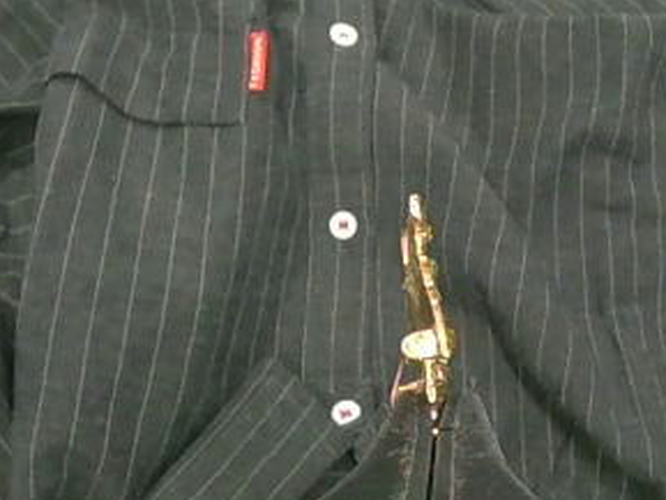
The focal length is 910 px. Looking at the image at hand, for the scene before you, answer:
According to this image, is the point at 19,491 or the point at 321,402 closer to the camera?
the point at 19,491

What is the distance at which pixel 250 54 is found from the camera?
370 mm

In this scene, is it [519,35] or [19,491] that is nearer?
[19,491]

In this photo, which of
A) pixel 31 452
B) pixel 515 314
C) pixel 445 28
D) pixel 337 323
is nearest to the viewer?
pixel 31 452

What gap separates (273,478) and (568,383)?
0.118m

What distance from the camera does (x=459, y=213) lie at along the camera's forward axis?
0.367 metres

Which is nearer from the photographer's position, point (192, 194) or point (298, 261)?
point (192, 194)

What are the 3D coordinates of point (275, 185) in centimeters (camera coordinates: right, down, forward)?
(-2.2, -2.5, 37.1)

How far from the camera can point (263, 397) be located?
35.7 cm

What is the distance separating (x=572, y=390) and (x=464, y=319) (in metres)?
0.059

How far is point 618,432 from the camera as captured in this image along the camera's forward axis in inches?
13.02

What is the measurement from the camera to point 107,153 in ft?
1.163

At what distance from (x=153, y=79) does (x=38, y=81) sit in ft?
0.205

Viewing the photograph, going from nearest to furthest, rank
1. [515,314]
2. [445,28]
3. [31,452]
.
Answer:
[31,452] → [515,314] → [445,28]

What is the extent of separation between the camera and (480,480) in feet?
0.336

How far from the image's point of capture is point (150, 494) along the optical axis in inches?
13.53

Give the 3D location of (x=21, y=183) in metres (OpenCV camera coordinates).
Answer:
(-0.124, -0.026, 0.392)

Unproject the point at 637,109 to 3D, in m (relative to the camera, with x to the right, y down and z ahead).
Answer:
(0.131, -0.061, 0.380)

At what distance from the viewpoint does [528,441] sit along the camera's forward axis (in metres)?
0.359

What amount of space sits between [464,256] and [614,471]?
104 mm

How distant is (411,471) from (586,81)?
0.308 meters

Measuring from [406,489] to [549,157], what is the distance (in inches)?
11.90

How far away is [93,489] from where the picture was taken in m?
0.330
